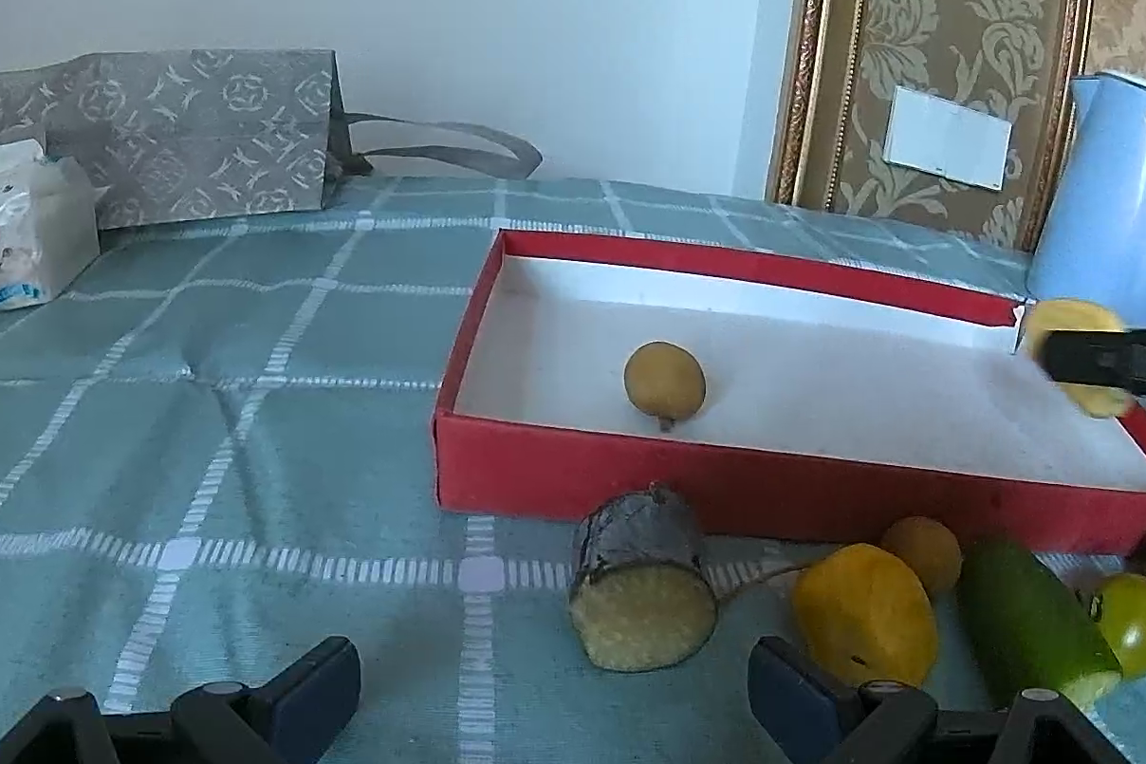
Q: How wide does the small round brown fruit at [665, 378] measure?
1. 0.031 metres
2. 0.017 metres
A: 1. 0.031 metres
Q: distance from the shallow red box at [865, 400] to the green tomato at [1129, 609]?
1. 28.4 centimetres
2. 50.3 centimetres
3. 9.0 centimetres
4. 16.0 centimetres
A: 4. 16.0 centimetres
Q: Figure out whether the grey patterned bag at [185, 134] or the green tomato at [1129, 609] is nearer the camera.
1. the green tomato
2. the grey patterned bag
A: 1. the green tomato
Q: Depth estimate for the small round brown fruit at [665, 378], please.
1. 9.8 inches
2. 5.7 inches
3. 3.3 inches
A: 1. 9.8 inches
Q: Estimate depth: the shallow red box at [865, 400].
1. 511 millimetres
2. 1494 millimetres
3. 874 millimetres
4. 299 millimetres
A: 4. 299 millimetres
